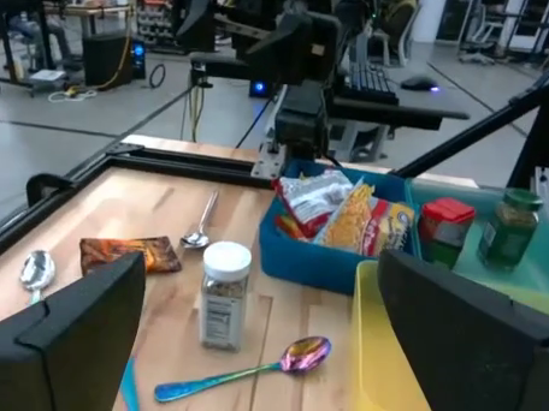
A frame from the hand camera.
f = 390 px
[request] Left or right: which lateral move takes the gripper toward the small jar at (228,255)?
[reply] left
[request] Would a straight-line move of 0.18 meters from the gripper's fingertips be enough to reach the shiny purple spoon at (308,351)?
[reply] no
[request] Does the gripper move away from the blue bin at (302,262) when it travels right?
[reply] no
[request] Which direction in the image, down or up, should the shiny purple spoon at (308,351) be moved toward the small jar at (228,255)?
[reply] up
